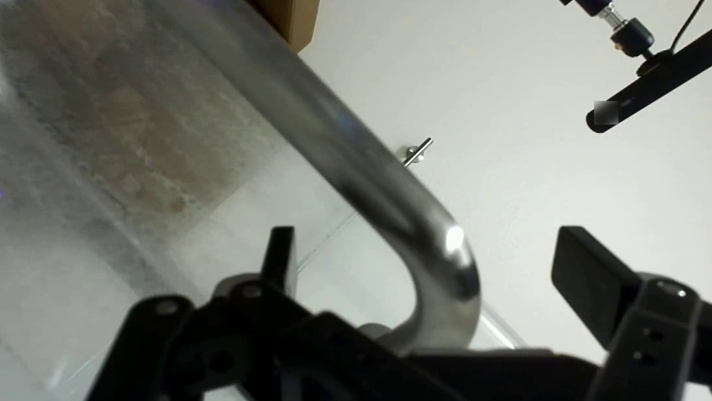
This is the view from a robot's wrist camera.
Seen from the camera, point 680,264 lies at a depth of 1.36m.
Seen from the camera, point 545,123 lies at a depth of 1.35m.
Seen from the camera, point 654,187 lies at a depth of 1.35m.
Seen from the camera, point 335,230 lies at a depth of 1.31m.
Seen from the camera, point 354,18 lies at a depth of 1.32m.
